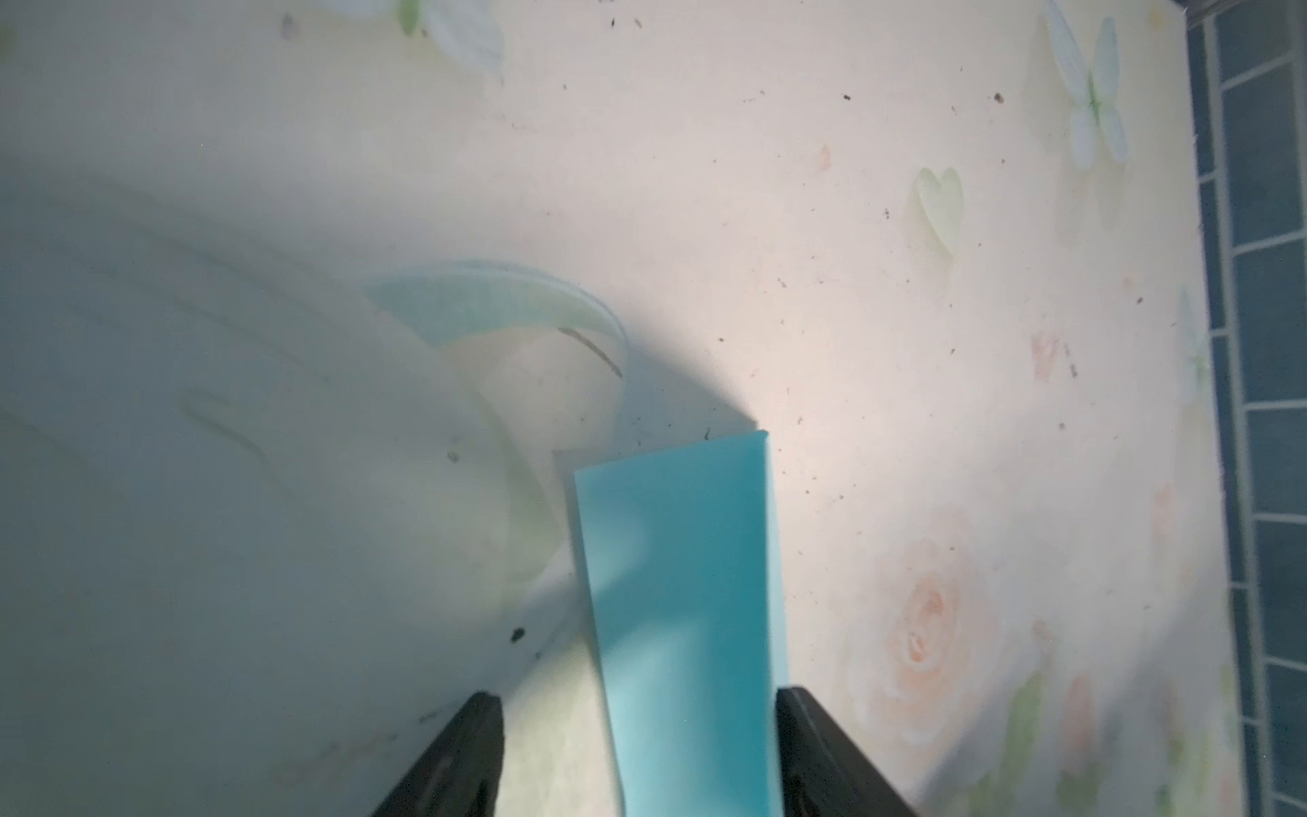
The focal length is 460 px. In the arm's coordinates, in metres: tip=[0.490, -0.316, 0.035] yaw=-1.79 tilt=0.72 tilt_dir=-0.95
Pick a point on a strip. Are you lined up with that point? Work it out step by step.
Strip: pixel (685, 601)
Going straight down, the gripper lands at: (599, 661)
Offset right in the picture ≈ 0.025 m
Offset up in the picture ≈ 0.010 m
Picture right, in the arm's axes = (cos(yaw), sin(yaw)) = (cos(-1.79), sin(-1.79)) = (-0.217, -0.976)
Picture up, in the arm's axes = (-sin(yaw), cos(yaw)) = (0.976, -0.217)
Move = offset right * picture right + offset up * picture up = 0.025 * (-0.217, -0.976) + 0.010 * (0.976, -0.217) = (0.004, -0.027) m
Target = tip + move = (0.490, -0.316) + (0.004, -0.027) = (0.494, -0.343) m
Length of the move = sqrt(0.004^2 + (-0.027)^2) = 0.027 m
Lined up (within 0.02 m)? 0.027 >= 0.02, so no
